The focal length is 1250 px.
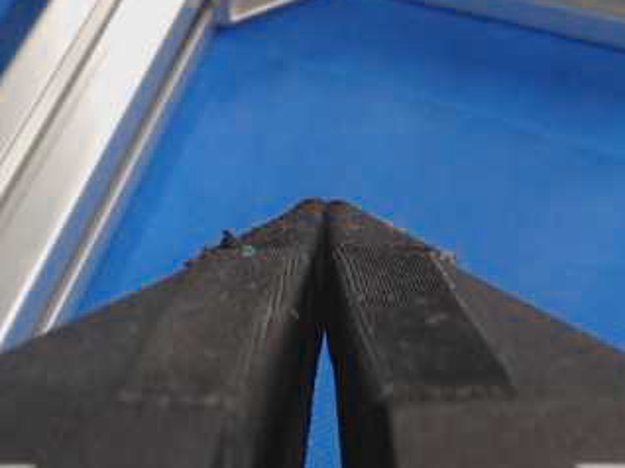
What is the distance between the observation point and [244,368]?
86 mm

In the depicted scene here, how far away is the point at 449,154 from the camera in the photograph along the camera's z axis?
294 millimetres

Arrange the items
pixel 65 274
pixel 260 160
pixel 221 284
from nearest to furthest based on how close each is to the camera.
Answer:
pixel 221 284 → pixel 65 274 → pixel 260 160

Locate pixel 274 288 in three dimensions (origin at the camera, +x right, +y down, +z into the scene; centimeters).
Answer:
(-0.3, 0.5, 11.1)

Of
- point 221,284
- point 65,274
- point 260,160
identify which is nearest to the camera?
point 221,284

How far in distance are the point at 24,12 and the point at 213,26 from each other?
0.05 meters

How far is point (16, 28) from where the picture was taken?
31.2 cm

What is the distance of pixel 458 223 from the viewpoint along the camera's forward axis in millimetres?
282

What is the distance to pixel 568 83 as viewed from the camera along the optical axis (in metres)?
0.31

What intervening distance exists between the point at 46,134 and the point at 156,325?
181 mm

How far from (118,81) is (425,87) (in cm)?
7.9

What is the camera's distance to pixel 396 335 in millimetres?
95

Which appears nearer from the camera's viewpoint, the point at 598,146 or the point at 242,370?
the point at 242,370

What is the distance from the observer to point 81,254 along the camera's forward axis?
25.9cm

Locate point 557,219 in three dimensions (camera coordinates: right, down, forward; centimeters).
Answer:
(5.5, -0.3, 28.4)

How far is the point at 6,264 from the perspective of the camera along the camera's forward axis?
0.24 metres

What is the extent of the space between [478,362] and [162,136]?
0.21 meters

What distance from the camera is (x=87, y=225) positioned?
0.26 metres

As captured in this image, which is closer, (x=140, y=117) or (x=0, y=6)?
(x=140, y=117)

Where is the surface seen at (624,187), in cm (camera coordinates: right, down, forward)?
(7.2, -1.1, 29.1)

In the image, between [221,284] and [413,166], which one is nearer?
[221,284]

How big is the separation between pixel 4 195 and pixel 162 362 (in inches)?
6.89
